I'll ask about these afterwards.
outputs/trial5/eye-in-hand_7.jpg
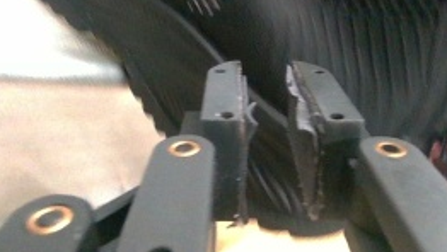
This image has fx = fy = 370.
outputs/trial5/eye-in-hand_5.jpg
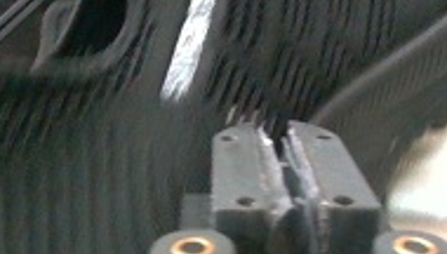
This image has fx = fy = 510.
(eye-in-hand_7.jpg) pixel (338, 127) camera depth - 3.2 inches
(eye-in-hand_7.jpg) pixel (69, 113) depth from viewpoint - 15.5 inches
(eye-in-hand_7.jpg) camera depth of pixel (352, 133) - 3.2 inches
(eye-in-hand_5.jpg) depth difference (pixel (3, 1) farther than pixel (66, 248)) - 43.9 inches
